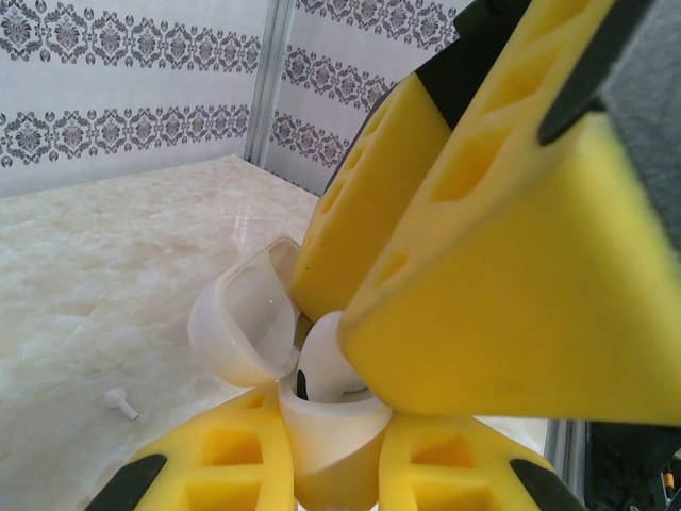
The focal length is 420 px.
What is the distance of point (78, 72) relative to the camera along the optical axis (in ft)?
1.87

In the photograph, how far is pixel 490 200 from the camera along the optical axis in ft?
0.14

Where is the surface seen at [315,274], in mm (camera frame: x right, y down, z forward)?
(-4, 3, 96)

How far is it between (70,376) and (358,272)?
35.6cm

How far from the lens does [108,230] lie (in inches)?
21.45

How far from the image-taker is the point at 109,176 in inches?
26.75

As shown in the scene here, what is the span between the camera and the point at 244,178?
81.0 centimetres

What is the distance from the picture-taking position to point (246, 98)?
0.87 m

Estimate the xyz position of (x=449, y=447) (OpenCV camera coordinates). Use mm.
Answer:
(20, 32, 70)

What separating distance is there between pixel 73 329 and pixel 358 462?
1.355 ft

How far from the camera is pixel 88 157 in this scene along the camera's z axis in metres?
0.64

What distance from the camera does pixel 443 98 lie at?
0.10 m

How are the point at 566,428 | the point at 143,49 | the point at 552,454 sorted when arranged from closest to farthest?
the point at 552,454, the point at 566,428, the point at 143,49

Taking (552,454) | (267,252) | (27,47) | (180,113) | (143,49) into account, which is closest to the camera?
(267,252)

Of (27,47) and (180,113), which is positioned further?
(180,113)

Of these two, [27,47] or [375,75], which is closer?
[27,47]

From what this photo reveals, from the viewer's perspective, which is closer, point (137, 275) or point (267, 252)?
point (267, 252)

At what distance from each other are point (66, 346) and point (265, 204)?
1.376ft

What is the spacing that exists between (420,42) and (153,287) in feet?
1.92

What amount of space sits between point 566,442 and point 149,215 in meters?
0.60

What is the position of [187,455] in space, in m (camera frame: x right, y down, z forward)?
(-0.022, 0.029, 0.062)

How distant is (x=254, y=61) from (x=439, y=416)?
890 mm

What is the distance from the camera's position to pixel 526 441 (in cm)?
42.7
